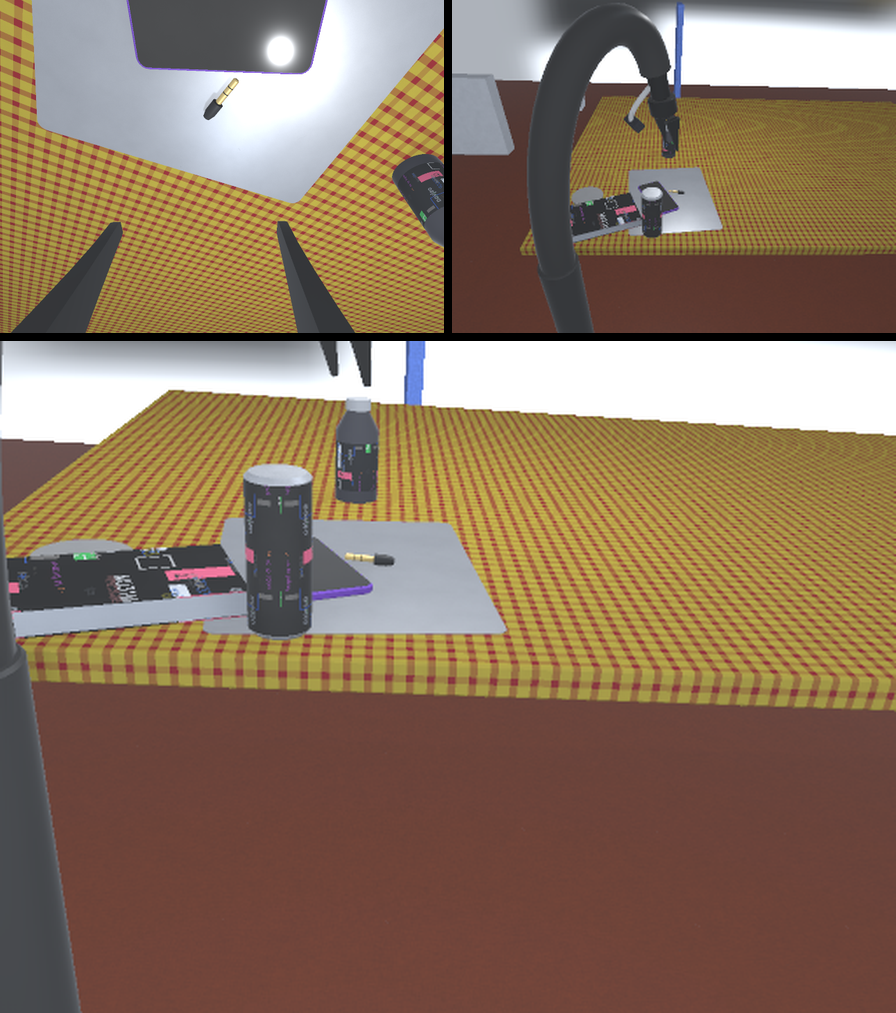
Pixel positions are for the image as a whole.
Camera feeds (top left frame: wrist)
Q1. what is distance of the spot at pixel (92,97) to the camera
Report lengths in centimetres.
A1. 27.8 centimetres.

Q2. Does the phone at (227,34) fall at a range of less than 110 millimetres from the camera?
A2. No.

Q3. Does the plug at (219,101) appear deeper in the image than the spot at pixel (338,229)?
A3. No.

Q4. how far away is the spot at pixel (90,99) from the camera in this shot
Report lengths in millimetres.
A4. 280 millimetres.

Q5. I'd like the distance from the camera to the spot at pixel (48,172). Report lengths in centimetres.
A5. 34.5 centimetres.

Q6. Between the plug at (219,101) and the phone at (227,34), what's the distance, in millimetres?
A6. 60 millimetres.

